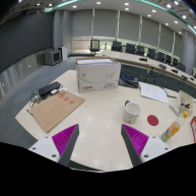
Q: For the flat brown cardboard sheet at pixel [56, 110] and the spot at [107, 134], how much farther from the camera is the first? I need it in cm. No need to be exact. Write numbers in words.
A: Ten centimetres.
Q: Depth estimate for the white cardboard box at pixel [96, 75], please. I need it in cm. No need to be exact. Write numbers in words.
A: Sixty-one centimetres.
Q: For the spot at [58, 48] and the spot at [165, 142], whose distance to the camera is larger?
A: The spot at [58, 48].
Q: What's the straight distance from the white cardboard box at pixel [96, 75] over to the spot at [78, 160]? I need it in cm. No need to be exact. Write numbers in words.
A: Fifty-four centimetres.
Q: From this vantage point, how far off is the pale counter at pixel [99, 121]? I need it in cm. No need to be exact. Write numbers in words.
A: Forty-nine centimetres.
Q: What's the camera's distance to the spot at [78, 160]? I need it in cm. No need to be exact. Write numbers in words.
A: Thirty-one centimetres.
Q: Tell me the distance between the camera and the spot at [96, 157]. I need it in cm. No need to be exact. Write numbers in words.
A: Thirty-three centimetres.
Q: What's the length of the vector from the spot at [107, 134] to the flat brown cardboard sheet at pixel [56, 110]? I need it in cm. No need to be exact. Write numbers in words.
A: Thirty-five centimetres.
